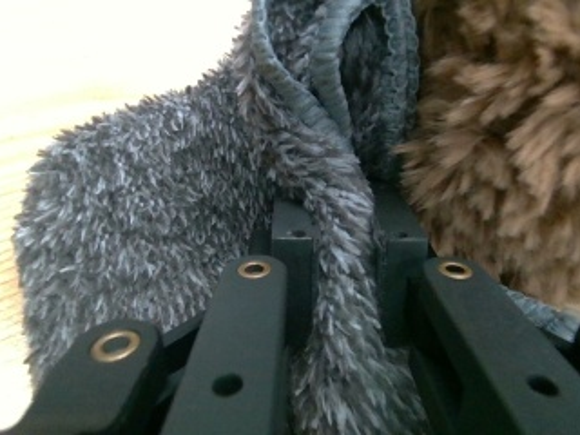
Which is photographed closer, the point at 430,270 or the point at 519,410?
the point at 519,410

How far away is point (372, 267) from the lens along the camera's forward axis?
0.086 meters

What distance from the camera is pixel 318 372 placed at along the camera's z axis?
0.081 metres

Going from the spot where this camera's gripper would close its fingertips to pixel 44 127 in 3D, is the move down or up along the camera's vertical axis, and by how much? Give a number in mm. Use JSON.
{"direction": "up", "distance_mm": 28}

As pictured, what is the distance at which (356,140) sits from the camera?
0.100 m

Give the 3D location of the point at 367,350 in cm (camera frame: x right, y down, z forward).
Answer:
(1.6, 2.7, 7.9)

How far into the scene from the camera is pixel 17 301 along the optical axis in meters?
0.114

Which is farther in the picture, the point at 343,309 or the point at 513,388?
the point at 343,309

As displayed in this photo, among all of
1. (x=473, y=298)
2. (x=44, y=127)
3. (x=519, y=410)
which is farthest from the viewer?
(x=44, y=127)

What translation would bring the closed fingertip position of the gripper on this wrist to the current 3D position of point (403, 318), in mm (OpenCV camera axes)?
(14, 26, -25)

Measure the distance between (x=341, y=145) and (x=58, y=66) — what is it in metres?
0.132

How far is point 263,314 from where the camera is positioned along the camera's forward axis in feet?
0.210

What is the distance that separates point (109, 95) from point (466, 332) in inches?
6.05

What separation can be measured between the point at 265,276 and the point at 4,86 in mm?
144

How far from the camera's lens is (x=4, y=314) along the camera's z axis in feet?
0.368

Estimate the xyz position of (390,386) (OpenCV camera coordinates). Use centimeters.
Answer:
(2.0, 3.3, 7.6)

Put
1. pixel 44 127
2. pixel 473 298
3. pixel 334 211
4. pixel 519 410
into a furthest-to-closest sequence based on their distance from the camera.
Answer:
pixel 44 127 → pixel 334 211 → pixel 473 298 → pixel 519 410

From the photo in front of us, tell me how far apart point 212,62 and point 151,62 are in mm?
26

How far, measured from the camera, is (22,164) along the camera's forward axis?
5.40 inches

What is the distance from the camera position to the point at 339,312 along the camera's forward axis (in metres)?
0.082

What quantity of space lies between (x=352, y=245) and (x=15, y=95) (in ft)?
0.472

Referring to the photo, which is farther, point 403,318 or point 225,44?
point 225,44

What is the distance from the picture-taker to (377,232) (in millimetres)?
86

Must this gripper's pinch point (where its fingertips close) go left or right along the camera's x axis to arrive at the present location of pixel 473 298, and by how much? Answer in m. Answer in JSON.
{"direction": "right", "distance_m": 0.022}

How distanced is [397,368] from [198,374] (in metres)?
0.044

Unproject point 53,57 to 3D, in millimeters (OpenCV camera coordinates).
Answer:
(-96, -66, 164)

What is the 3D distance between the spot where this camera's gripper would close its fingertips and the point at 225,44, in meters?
0.111
